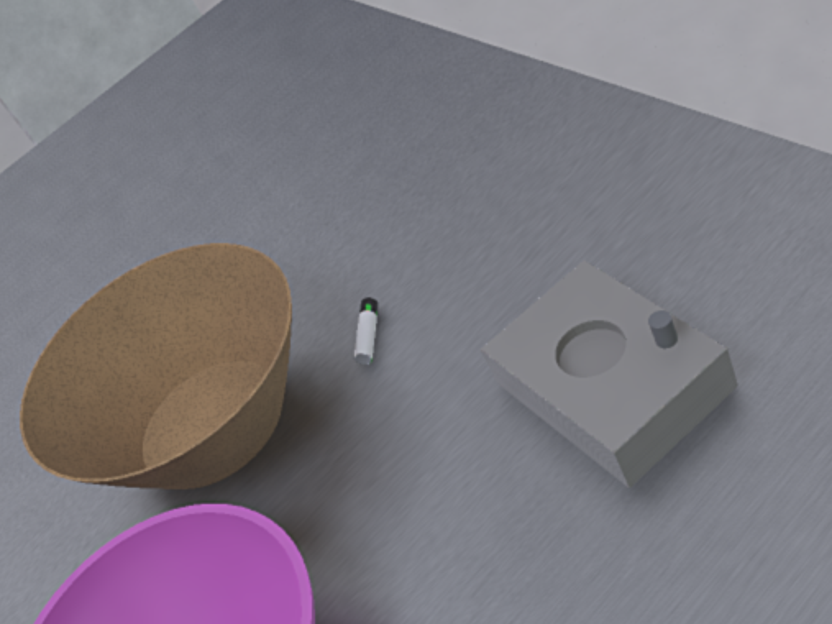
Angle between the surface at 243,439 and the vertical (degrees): 30
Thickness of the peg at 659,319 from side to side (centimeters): 1.1
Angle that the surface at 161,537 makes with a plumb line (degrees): 22
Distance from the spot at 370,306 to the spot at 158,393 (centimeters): 14.1
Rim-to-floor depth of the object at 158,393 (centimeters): 6.4
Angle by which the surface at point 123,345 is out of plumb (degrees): 30
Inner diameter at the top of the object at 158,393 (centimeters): 16.1
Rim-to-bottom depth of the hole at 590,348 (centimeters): 0.7
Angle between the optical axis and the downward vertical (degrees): 48
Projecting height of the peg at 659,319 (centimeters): 1.5
